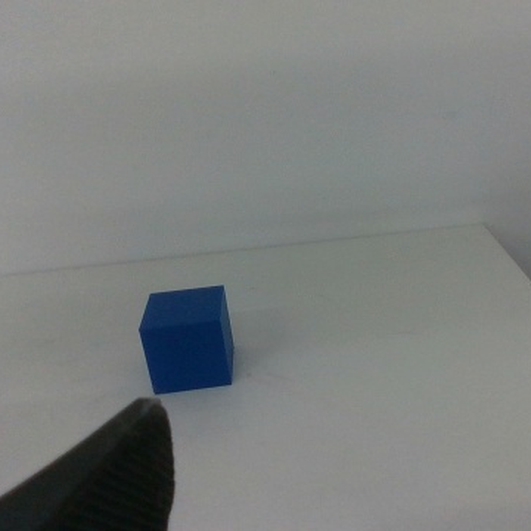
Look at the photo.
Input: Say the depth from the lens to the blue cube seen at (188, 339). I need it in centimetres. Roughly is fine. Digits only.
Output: 43
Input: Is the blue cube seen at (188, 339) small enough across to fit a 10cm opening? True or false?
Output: True
